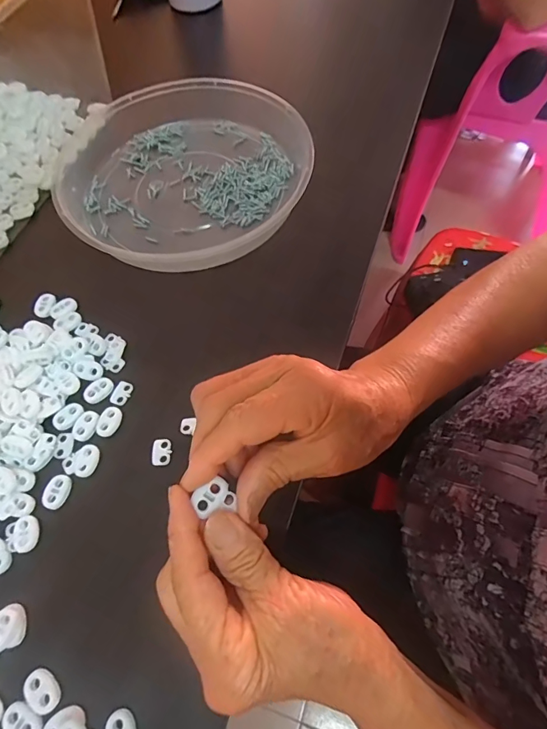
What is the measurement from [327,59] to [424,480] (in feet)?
1.932

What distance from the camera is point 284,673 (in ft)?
0.594

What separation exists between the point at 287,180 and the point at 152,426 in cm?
26.9

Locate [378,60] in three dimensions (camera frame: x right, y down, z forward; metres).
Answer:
(0.147, -0.425, 0.600)

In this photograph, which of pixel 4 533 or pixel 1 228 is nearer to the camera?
pixel 4 533

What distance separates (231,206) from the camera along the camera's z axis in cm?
40.8

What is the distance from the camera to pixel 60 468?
0.978 ft

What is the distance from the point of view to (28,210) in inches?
16.46

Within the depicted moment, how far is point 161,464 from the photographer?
0.298 metres

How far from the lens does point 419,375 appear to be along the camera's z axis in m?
0.251

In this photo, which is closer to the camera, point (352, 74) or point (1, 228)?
point (1, 228)

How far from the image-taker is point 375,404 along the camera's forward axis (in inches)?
8.85

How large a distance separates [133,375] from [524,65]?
0.975 meters

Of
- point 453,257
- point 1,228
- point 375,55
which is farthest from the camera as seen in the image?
point 453,257

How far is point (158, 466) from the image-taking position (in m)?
0.298

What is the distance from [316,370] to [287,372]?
1.5 cm

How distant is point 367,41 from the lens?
0.586m

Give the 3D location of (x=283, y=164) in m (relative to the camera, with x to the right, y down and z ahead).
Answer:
(0.010, -0.199, 0.426)

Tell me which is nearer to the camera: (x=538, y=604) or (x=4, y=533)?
(x=538, y=604)

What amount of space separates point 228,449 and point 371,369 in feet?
0.337

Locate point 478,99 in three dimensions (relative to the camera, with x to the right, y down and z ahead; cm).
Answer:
(44.5, -57.6, 93.2)

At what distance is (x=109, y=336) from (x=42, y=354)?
51 millimetres

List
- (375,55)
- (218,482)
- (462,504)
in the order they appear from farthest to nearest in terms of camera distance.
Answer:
(375,55) > (462,504) > (218,482)
